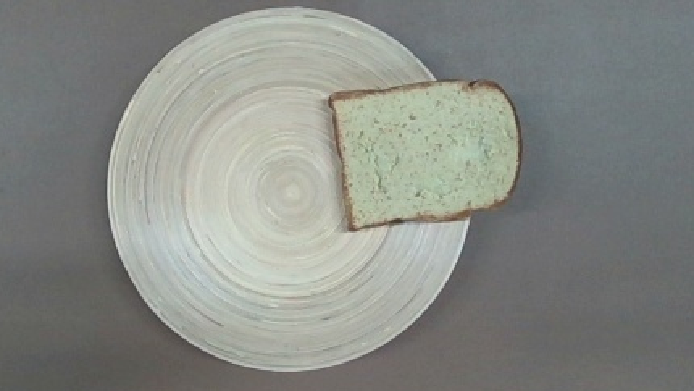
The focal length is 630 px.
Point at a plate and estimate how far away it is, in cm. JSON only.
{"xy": [236, 248], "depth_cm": 55.0}
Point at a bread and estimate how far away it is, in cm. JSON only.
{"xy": [430, 151], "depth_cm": 49.5}
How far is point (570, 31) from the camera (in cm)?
52.8
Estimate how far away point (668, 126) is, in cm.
53.6
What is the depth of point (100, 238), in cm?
56.7
